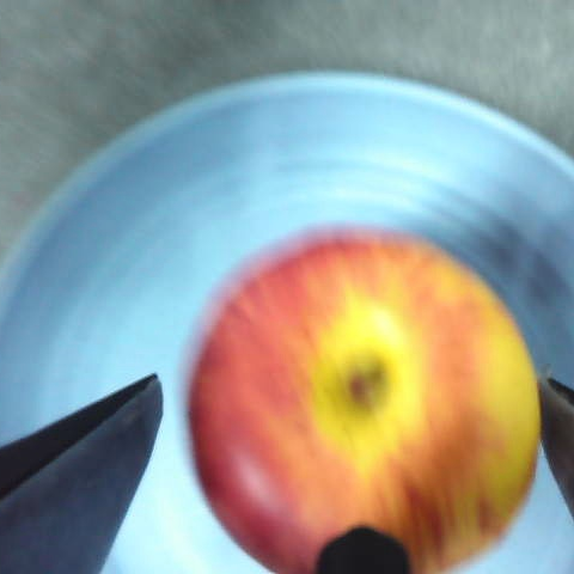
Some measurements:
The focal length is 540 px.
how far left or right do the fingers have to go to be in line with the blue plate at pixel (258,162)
left: 2.9 cm
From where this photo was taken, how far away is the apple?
8.8 cm
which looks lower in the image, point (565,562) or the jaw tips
point (565,562)
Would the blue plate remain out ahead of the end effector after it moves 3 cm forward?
yes
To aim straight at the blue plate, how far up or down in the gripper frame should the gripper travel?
up: 4.8 cm
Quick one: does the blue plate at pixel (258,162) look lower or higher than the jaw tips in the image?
higher
